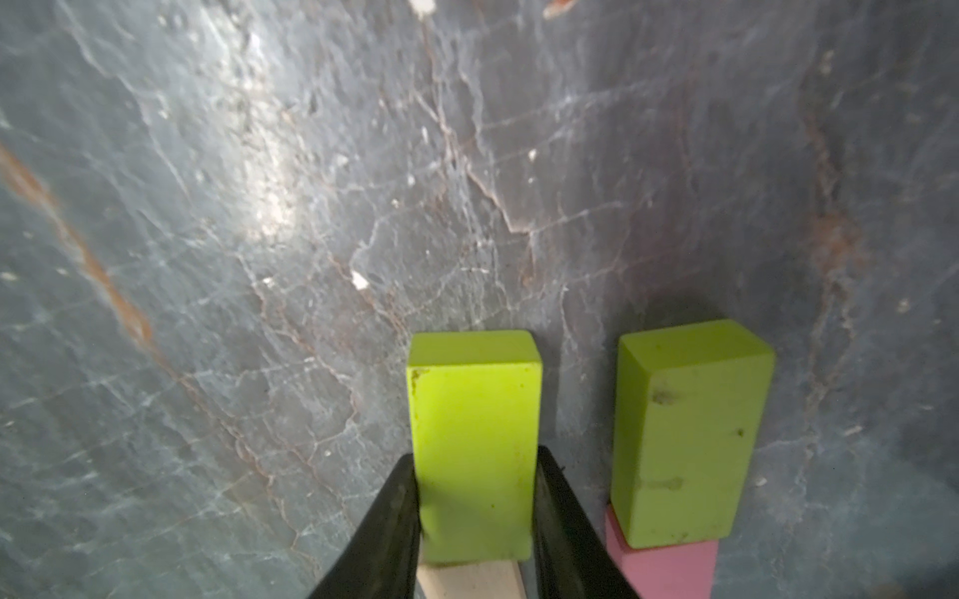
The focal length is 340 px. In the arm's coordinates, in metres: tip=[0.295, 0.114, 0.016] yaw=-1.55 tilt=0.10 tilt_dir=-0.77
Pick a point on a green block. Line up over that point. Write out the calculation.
Green block: at (475, 400)
Spot straight below the gripper: (473, 481)
Offset right in the picture ~ -0.001 m
Offset up in the picture ~ 0.033 m
Picture right, in the arm's axes = (cos(yaw), sin(yaw)) = (cos(-1.55), sin(-1.55)) = (0.021, -1.000)
Picture up, in the arm's axes = (-sin(yaw), cos(yaw)) = (1.000, 0.021)
Move = offset right * picture right + offset up * picture up = -0.001 * (0.021, -1.000) + 0.033 * (1.000, 0.021) = (0.033, 0.002) m
New position = tip + move = (0.295, 0.114) + (0.033, 0.002) = (0.328, 0.116) m
Distance to move = sqrt(0.033**2 + 0.002**2) = 0.033 m
Lined up before the move (within 0.02 m)? 0.033 >= 0.02, so no
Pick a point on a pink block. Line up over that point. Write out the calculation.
Pink block: at (665, 567)
Spot straight below the gripper: (473, 481)
Offset right in the picture ~ 0.057 m
Offset up in the picture ~ -0.028 m
Picture right, in the arm's axes = (cos(yaw), sin(yaw)) = (cos(-1.55), sin(-1.55)) = (0.021, -1.000)
Picture up, in the arm's axes = (-sin(yaw), cos(yaw)) = (1.000, 0.021)
Move = offset right * picture right + offset up * picture up = 0.057 * (0.021, -1.000) + (-0.028) * (1.000, 0.021) = (-0.027, -0.058) m
New position = tip + move = (0.295, 0.114) + (-0.027, -0.058) = (0.268, 0.056) m
Distance to move = sqrt((-0.027)**2 + (-0.058)**2) = 0.064 m
Lined up before the move (within 0.02 m)? 0.064 >= 0.02, so no
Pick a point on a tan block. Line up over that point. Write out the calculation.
Tan block: at (470, 577)
Spot straight below the gripper: (473, 481)
Offset right in the picture ~ -0.002 m
Offset up in the picture ~ -0.029 m
Picture right, in the arm's axes = (cos(yaw), sin(yaw)) = (cos(-1.55), sin(-1.55)) = (0.021, -1.000)
Picture up, in the arm's axes = (-sin(yaw), cos(yaw)) = (1.000, 0.021)
Move = offset right * picture right + offset up * picture up = -0.002 * (0.021, -1.000) + (-0.029) * (1.000, 0.021) = (-0.029, 0.001) m
New position = tip + move = (0.295, 0.114) + (-0.029, 0.001) = (0.266, 0.115) m
Distance to move = sqrt((-0.029)**2 + 0.001**2) = 0.029 m
Lined up before the move (within 0.02 m)? 0.029 >= 0.02, so no
